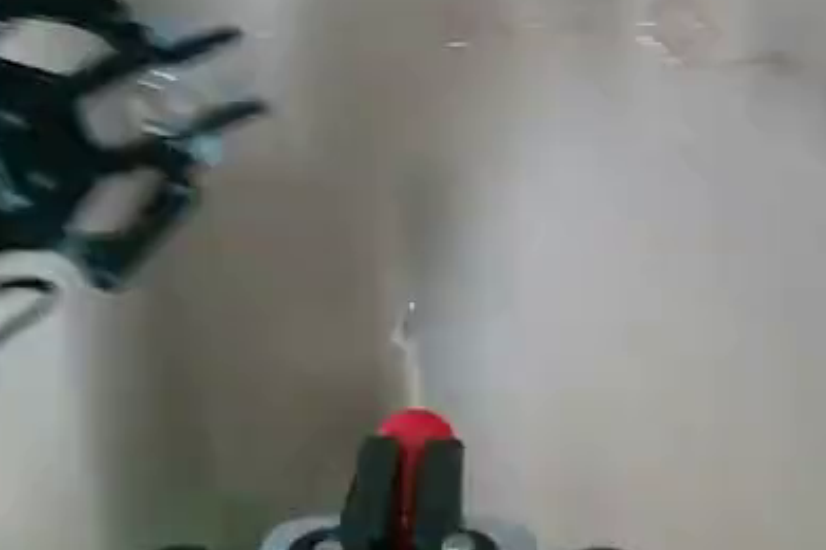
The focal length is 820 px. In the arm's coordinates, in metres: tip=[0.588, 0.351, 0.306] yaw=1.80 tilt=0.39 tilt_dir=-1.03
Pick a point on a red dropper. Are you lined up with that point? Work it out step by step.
Red dropper: pixel (410, 430)
Spot straight below the gripper: (654, 168)
Offset right in the image: about -0.001 m
Offset up in the image: about 0.009 m, ignoring height (the point only appears below the landing spot because of the viewpoint)
Image right, in the arm's axes = (cos(yaw), sin(yaw)) = (cos(1.80), sin(1.80)) = (-0.227, 0.974)
Image up, in the arm's axes = (-sin(yaw), cos(yaw)) = (-0.974, -0.227)
Move = offset right * image right + offset up * image up = -0.001 * (-0.227, 0.974) + 0.009 * (-0.974, -0.227) = (-0.009, -0.003) m
Target = tip + move = (0.588, 0.351) + (-0.009, -0.003) = (0.579, 0.348) m
Length of the move = sqrt((-0.009)^2 + (-0.003)^2) = 0.009 m
Lined up (within 0.02 m)? 0.009 < 0.02, so yes
